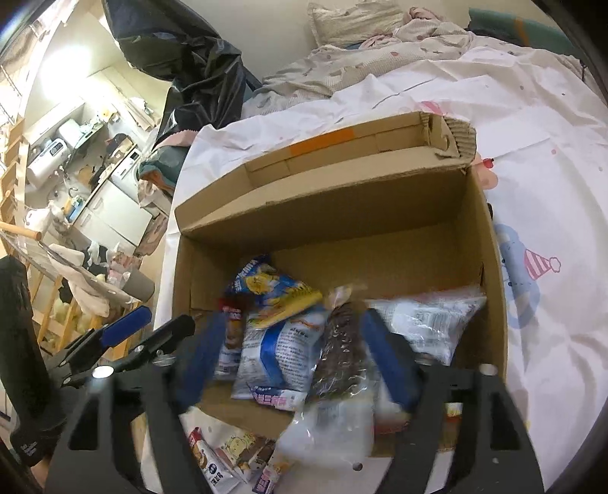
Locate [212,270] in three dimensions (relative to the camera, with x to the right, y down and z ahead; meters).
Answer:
(-0.099, 0.021, 0.269)

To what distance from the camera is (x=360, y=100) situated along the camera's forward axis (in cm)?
53.9

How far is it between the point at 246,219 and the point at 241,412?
0.579 ft

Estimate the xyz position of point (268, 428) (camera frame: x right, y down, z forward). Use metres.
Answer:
(-0.020, 0.135, 0.143)

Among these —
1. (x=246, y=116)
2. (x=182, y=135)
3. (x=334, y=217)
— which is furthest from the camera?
(x=246, y=116)

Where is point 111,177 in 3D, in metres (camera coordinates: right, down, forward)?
(-2.046, -0.843, 1.917)

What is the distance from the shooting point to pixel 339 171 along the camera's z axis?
200 millimetres

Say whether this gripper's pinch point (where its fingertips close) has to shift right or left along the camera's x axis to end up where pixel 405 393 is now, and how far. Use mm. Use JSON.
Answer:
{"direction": "right", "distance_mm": 35}

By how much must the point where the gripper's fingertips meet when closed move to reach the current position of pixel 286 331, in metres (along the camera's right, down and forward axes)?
(-0.008, 0.038, 0.082)

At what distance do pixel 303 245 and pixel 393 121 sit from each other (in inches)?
8.11

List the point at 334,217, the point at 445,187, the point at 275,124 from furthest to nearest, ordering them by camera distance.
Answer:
the point at 275,124 > the point at 334,217 > the point at 445,187

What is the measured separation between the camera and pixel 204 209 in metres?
0.277

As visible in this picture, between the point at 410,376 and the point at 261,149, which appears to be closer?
the point at 410,376

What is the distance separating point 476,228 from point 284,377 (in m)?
0.199

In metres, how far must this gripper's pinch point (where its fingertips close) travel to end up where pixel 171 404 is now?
0.085

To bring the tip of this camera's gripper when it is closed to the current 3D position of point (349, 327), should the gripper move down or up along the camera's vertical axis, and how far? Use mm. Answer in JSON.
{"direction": "down", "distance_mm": 23}

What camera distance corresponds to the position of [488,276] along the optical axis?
111mm

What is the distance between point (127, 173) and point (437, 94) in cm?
290.9

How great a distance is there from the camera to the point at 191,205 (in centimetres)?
25.9

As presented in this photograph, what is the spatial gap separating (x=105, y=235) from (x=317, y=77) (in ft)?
7.672

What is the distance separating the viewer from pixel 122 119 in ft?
6.471

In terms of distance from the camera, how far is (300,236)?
0.816ft

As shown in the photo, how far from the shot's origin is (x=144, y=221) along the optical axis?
7.578ft

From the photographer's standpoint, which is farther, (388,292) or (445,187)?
(388,292)

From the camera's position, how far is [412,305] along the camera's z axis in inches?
5.31

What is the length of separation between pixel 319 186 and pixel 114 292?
1564mm

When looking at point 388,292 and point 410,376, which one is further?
point 388,292
